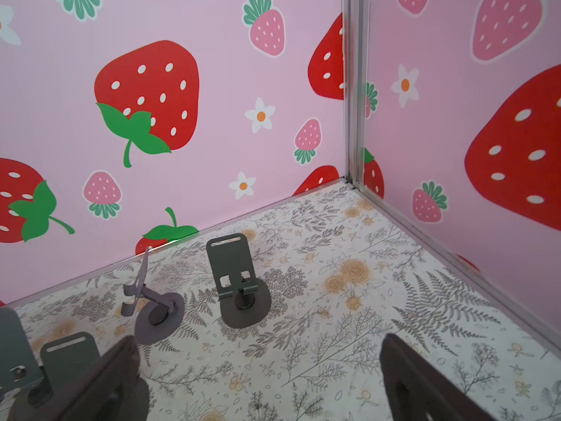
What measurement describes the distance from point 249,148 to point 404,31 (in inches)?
12.53

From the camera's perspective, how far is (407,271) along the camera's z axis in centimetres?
39.5

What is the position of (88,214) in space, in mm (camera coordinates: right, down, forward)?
(-391, 7, 472)

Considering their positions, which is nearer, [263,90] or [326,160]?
[263,90]

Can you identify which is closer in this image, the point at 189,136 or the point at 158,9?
the point at 158,9

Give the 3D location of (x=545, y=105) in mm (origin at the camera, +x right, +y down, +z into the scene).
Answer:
(270, -100, 278)

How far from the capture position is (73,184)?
439mm

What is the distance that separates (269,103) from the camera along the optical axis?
501mm

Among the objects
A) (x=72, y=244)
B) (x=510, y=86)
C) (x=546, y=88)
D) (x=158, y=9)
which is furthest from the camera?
(x=72, y=244)

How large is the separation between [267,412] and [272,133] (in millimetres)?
447

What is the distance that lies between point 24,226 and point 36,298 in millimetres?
145

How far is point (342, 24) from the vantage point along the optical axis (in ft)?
1.576

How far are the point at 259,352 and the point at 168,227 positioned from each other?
34.4cm

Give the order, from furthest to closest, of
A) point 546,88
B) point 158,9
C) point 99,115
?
point 99,115 → point 158,9 → point 546,88

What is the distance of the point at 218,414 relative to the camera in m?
0.286

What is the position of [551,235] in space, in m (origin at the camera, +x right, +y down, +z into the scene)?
(0.309, 0.026, 0.313)

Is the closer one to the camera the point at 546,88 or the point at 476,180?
the point at 546,88

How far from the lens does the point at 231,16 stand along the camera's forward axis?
40.9 cm

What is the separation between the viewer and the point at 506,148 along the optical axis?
32.6 centimetres

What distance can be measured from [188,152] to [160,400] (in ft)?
1.259

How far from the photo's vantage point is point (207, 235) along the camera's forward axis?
53.7 centimetres

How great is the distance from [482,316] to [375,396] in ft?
0.553

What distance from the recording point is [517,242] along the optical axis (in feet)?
1.154
